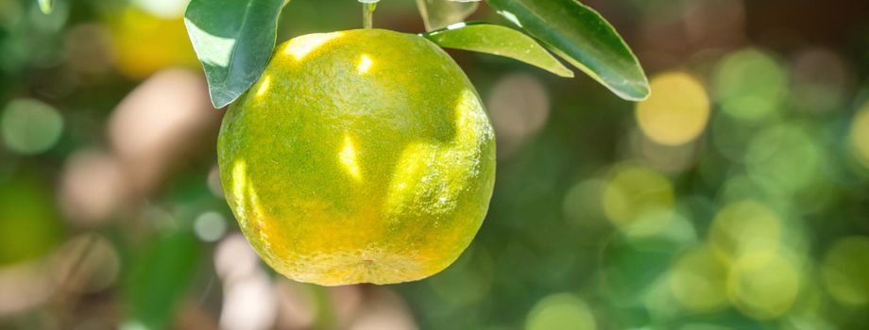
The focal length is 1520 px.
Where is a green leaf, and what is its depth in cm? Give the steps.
Location: (499, 44)
Edges: (423, 35), (572, 73)
Span in pixels = √((572 − 423)² + (73 − 35)²) = 154 px
Real span ≈ 3.9 cm
Distance = focal length × real span / span in pixels = 1520 × 3.9 / 154 = 38.5 cm
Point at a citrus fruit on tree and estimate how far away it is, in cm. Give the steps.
Location: (359, 159)
Edges: (221, 169), (493, 150)
Span in pixels = √((493 − 221)² + (169 − 150)²) = 273 px
Real span ≈ 6.4 cm
Distance = focal length × real span / span in pixels = 1520 × 6.4 / 273 = 35.6 cm
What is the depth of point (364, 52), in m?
0.366
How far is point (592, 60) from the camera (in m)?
0.384
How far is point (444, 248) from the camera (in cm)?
36.8
